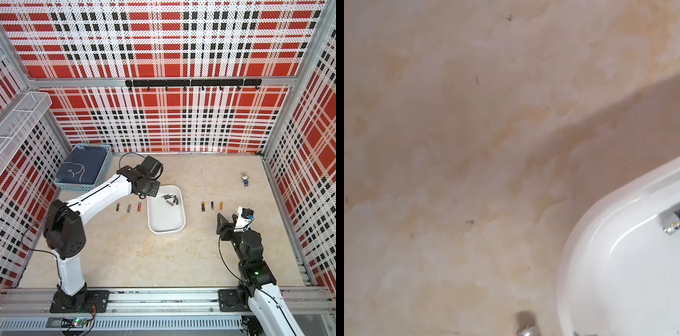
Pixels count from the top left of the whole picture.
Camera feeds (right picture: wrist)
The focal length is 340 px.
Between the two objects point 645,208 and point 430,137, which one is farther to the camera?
point 430,137

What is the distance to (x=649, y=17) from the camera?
8.97 inches

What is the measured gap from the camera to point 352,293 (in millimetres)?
275

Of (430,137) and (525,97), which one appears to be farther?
(430,137)

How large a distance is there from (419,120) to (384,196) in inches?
2.28

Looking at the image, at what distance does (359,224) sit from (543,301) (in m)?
0.148

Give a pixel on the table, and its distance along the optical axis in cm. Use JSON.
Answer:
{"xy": [418, 118], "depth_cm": 27.8}

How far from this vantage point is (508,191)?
0.803ft

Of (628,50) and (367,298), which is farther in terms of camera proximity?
(367,298)

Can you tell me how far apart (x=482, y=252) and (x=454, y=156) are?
0.068 m

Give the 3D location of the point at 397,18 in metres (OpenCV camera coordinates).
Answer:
(-0.080, -0.103, 0.296)

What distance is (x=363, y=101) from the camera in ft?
0.971

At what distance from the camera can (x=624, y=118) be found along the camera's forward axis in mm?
223

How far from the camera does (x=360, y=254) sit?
0.278 m

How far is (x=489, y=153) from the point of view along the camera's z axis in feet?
0.834

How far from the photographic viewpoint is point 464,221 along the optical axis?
25.3 centimetres

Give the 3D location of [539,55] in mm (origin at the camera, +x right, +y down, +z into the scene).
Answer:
(22, -74, 252)

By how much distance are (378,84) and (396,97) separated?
18 mm
